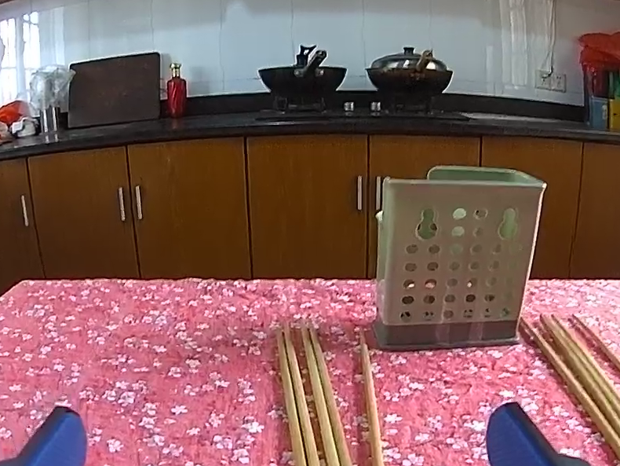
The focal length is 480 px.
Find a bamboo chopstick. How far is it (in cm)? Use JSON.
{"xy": [367, 372], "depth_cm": 35.7}
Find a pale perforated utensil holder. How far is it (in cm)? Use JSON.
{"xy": [458, 230], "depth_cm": 36.1}
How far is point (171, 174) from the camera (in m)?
1.475
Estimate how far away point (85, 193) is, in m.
1.489
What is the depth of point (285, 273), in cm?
160.3
